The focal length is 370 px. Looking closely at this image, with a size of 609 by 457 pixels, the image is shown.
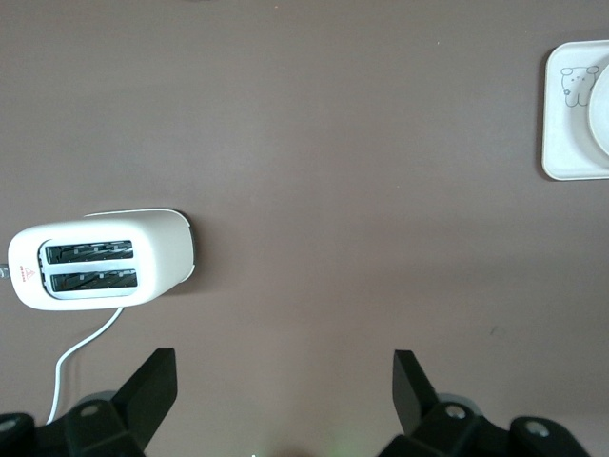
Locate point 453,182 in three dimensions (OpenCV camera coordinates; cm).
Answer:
(25.3, -8.7, 63.8)

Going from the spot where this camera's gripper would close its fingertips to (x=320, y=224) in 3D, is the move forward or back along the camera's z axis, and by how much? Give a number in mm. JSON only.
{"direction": "forward", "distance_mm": 493}

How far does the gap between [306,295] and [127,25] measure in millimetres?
564

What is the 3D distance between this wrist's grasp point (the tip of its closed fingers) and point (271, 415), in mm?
621

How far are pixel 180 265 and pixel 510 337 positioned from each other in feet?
1.97

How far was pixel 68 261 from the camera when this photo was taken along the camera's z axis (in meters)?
0.53

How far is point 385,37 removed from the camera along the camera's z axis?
2.006 feet

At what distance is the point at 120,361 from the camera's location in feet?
2.33

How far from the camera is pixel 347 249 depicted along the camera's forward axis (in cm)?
66.1

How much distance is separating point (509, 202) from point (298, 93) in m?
0.41

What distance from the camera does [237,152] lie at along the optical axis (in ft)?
2.12

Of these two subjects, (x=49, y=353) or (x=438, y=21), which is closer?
(x=438, y=21)

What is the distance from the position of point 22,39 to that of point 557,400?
115.8 centimetres

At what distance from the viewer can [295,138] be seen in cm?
63.9

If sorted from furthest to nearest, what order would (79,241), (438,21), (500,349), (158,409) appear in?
(500,349), (438,21), (79,241), (158,409)

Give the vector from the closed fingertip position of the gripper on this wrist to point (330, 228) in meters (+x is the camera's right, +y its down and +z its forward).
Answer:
(0.051, -0.069, 0.493)

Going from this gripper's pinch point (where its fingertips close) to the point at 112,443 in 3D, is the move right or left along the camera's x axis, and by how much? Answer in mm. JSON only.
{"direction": "left", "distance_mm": 35}

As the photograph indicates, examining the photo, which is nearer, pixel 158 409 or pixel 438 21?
pixel 158 409

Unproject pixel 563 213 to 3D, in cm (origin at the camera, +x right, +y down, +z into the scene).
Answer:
(44.6, -3.3, 63.6)

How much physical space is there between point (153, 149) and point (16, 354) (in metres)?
0.49

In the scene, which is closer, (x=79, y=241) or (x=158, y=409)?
(x=158, y=409)

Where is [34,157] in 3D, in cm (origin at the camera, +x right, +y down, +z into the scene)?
(-49.5, -13.6, 66.3)

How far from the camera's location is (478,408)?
2.264ft

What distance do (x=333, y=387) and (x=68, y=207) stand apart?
23.51 inches

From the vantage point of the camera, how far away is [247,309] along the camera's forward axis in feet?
2.24

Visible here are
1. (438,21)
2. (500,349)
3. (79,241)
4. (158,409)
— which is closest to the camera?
(158,409)

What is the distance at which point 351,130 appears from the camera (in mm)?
634
